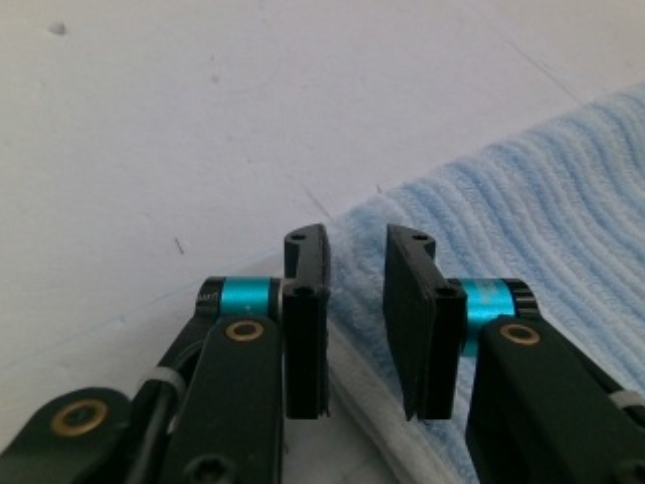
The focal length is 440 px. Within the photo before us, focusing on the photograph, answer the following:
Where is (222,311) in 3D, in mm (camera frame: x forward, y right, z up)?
(79, -18, -13)

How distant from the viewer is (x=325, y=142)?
152 millimetres

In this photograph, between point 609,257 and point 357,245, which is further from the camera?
point 609,257

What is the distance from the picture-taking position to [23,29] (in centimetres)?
15.1

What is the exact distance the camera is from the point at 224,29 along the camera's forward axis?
17.5 centimetres

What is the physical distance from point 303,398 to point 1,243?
8.8 cm

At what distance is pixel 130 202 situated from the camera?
122mm

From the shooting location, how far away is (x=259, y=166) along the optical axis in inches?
5.48

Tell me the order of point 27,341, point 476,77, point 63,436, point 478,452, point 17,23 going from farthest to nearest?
point 476,77 > point 17,23 > point 27,341 > point 478,452 > point 63,436

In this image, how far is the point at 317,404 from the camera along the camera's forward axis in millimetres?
76

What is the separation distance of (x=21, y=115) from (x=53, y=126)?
0.034ft

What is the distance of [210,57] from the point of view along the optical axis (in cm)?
16.4

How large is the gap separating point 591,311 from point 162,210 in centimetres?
12.3

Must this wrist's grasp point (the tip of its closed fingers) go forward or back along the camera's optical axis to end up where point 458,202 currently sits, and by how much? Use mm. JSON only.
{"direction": "forward", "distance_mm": 20}

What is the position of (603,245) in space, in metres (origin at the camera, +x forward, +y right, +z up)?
(0.147, 0.094, -0.001)

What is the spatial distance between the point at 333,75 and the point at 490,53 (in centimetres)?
8.7

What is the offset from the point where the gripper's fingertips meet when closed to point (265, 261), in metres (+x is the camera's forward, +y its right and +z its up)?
(0.007, -0.023, 0.002)

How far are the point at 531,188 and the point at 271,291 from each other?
4.38 inches

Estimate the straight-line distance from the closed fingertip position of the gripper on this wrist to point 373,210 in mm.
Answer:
18

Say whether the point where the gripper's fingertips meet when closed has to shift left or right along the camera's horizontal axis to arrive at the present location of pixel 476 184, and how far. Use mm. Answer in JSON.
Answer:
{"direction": "right", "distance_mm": 42}

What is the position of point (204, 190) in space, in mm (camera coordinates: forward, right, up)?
(130, -35, 15)

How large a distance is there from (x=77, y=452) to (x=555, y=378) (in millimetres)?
62

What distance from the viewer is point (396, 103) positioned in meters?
0.172

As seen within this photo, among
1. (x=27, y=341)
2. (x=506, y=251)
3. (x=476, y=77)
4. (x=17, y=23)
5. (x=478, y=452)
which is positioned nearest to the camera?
(x=478, y=452)

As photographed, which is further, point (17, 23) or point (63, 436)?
point (17, 23)

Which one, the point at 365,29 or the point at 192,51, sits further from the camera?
the point at 365,29

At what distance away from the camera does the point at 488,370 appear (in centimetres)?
6.9
